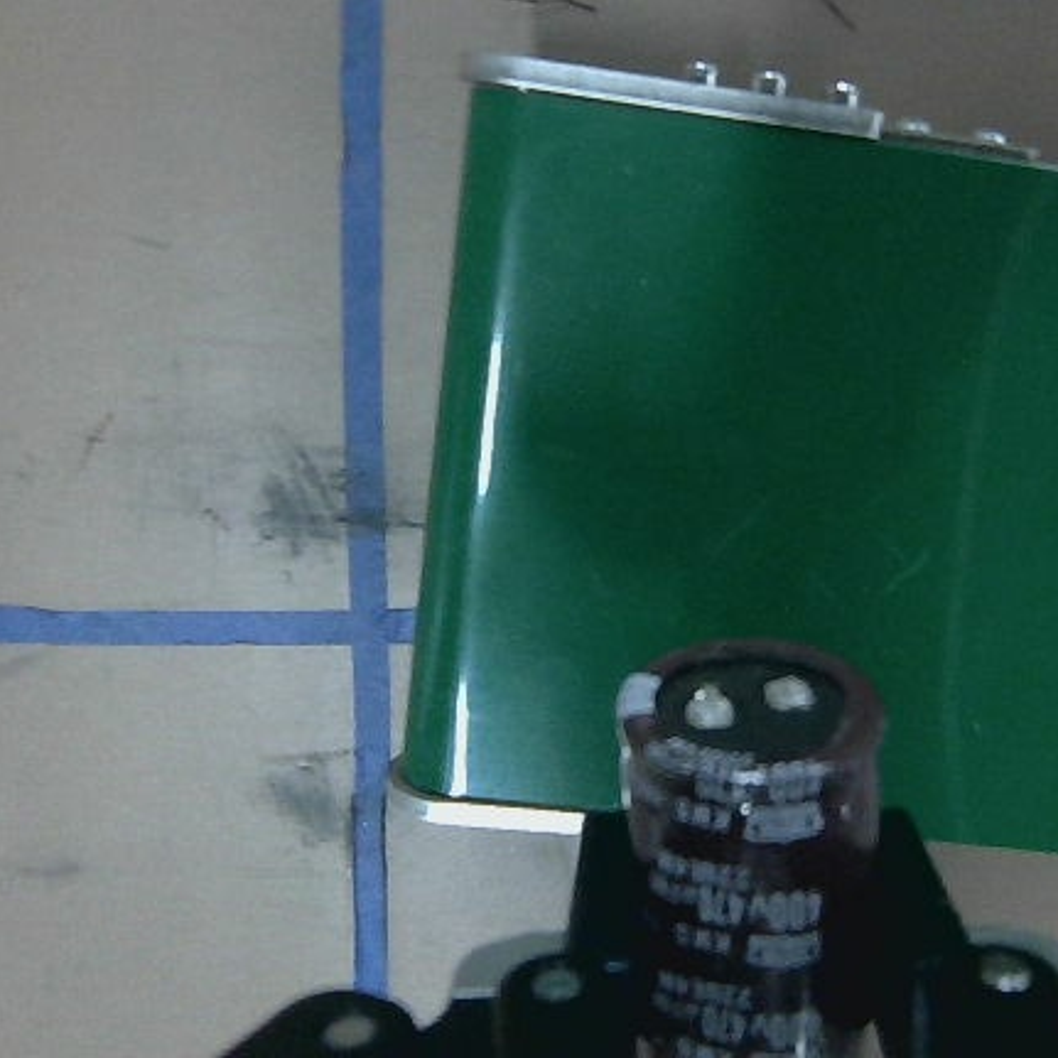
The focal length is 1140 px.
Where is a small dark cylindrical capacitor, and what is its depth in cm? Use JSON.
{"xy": [749, 737], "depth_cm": 12.8}
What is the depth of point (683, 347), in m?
0.22
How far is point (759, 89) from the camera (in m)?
0.27
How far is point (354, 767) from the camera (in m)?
0.32
